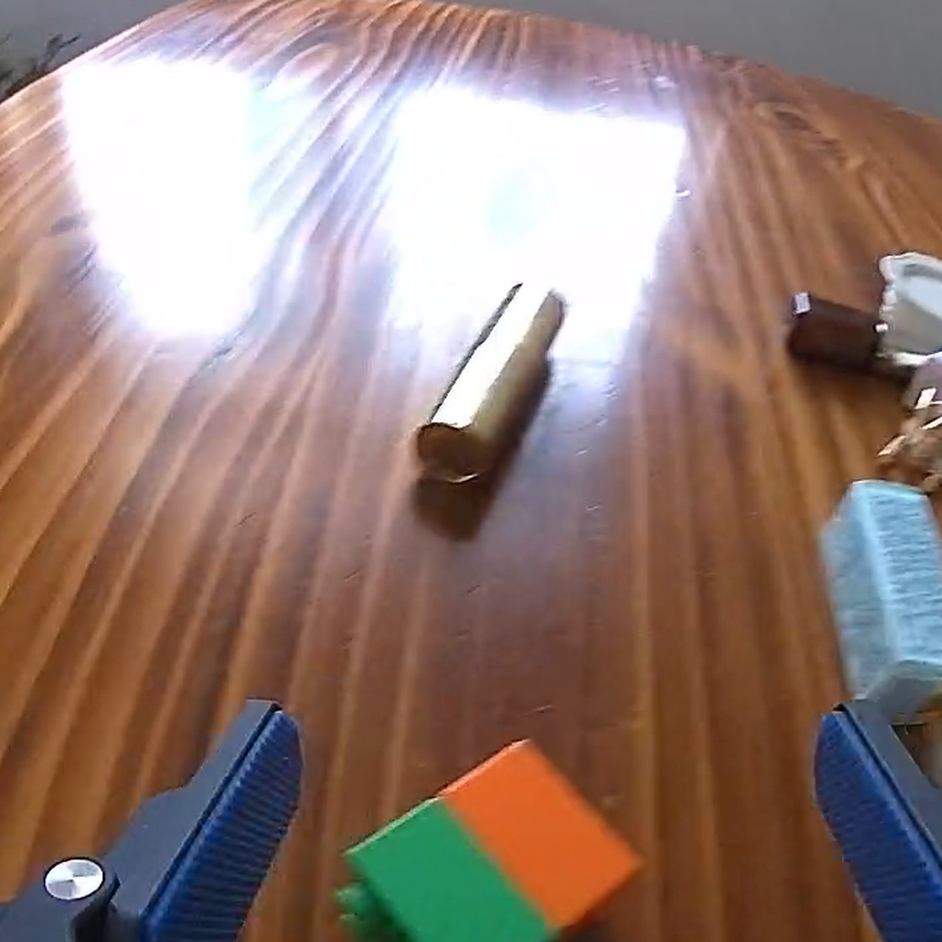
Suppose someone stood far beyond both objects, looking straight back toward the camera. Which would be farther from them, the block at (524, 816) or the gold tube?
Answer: The block.
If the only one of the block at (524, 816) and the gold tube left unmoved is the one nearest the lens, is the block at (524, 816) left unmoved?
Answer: Yes.
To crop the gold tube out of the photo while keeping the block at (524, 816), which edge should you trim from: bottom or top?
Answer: Top.
